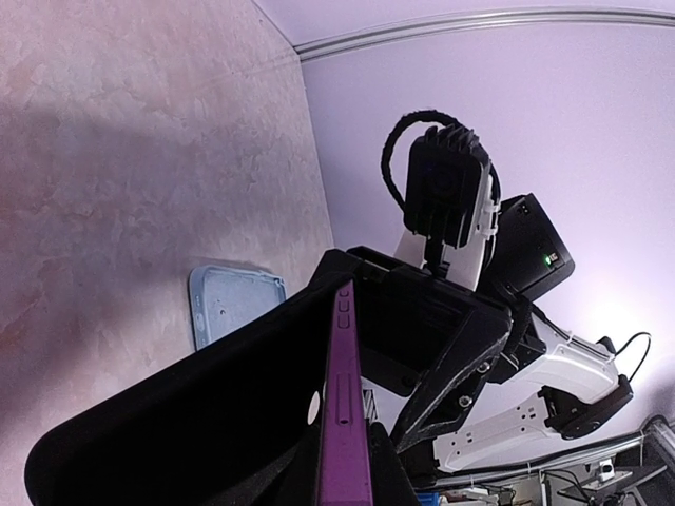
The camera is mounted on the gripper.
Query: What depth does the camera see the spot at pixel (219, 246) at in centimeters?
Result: Around 27.8 cm
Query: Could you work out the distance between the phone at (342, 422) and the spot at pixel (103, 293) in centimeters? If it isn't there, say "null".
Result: Around 14.4 cm
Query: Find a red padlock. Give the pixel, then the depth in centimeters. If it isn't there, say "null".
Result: null
